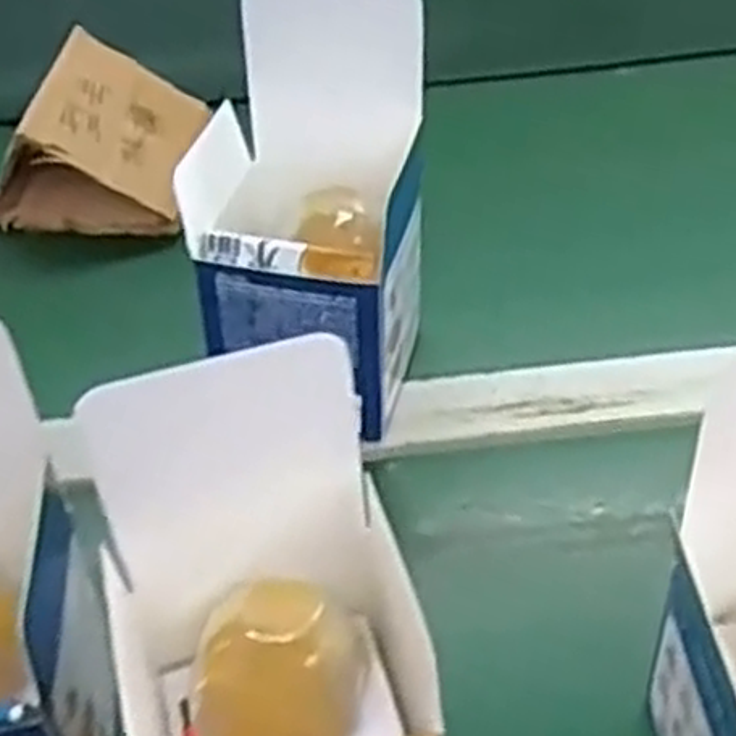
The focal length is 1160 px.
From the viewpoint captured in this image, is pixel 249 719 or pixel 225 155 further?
pixel 225 155

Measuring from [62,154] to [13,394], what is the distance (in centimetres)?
28.5

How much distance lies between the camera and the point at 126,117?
2.182ft

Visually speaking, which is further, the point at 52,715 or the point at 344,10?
the point at 344,10

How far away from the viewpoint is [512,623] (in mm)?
457

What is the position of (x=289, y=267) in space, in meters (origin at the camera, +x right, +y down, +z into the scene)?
(-0.033, -0.043, 0.493)

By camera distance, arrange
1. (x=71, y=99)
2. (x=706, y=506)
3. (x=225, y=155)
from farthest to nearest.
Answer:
(x=71, y=99), (x=225, y=155), (x=706, y=506)

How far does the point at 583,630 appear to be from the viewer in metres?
0.457

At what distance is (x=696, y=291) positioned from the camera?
0.684 meters

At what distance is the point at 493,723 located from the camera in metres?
0.446

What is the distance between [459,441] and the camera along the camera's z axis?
538 mm

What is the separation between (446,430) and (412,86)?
0.159 meters

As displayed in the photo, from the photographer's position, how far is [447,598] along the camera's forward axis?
459 millimetres

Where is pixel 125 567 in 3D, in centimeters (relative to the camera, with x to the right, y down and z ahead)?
(-7.7, 6.3, 37.5)

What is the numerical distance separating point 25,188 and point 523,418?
0.325m

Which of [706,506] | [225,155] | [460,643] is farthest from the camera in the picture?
[225,155]

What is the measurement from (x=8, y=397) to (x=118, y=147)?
0.305 m

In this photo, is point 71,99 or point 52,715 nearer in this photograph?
point 52,715

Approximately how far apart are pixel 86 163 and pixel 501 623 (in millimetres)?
341

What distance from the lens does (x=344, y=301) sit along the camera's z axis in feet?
1.602

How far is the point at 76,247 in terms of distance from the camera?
0.710m

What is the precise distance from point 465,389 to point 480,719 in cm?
17.0

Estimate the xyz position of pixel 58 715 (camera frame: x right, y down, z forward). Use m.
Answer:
(-0.098, 0.110, 0.379)
